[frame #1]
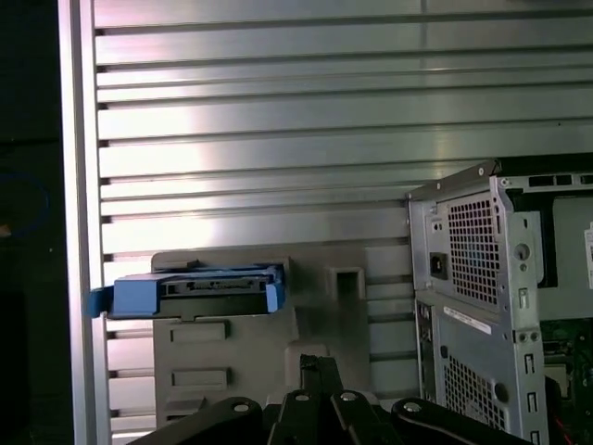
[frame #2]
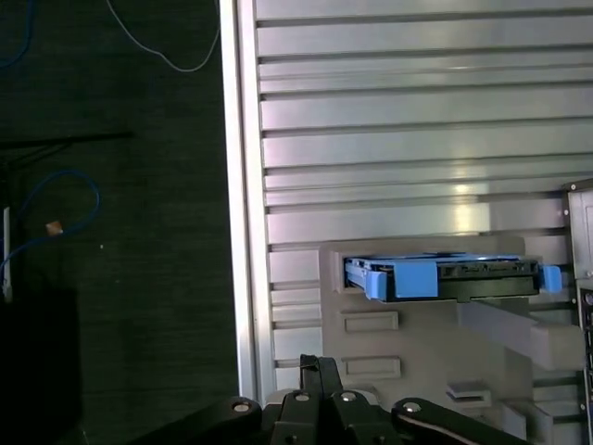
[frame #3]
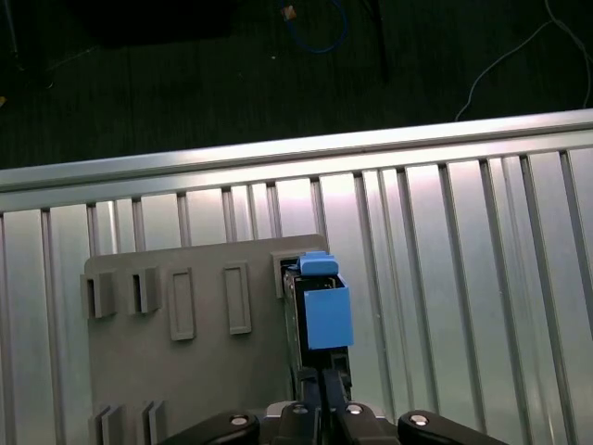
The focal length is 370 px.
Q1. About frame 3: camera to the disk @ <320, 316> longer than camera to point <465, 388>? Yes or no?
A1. No

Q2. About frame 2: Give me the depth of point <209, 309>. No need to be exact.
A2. 47 inches

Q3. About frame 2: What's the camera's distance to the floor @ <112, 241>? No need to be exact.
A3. 47 inches

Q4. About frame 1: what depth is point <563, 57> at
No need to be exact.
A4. 16 inches

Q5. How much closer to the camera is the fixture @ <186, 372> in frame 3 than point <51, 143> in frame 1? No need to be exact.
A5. 36 inches

